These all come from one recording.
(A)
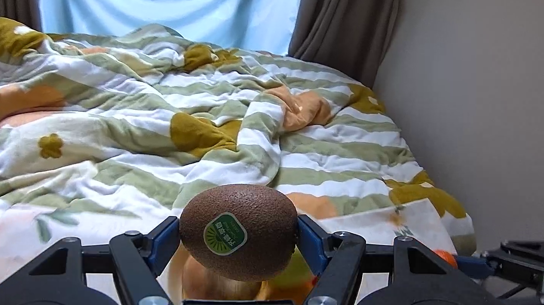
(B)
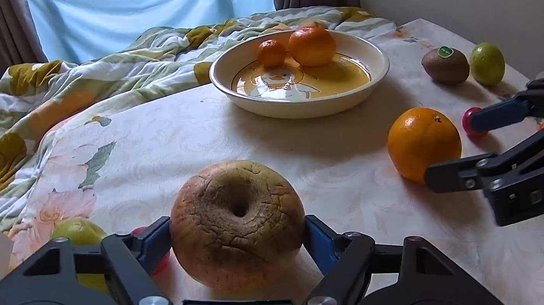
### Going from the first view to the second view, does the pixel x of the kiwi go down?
No

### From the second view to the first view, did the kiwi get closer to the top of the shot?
No

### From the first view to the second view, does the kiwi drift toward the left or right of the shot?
Right

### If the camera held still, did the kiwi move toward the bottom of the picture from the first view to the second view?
No

